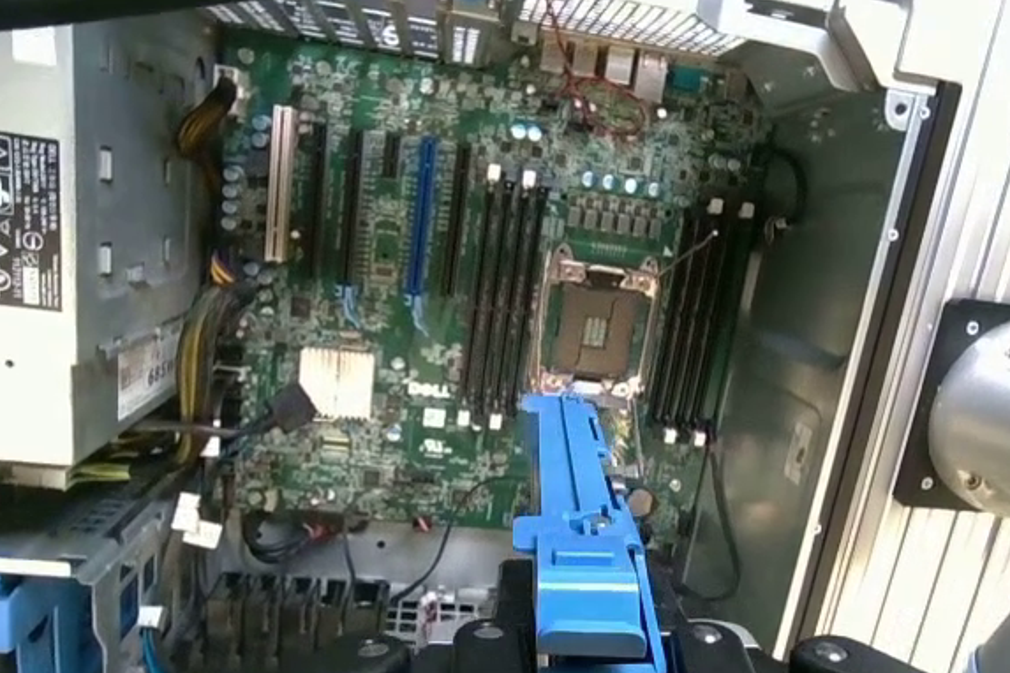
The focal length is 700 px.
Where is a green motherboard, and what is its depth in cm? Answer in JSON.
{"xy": [446, 187], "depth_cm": 41.5}
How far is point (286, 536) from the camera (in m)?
0.457
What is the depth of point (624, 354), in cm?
45.4
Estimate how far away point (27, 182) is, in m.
0.255
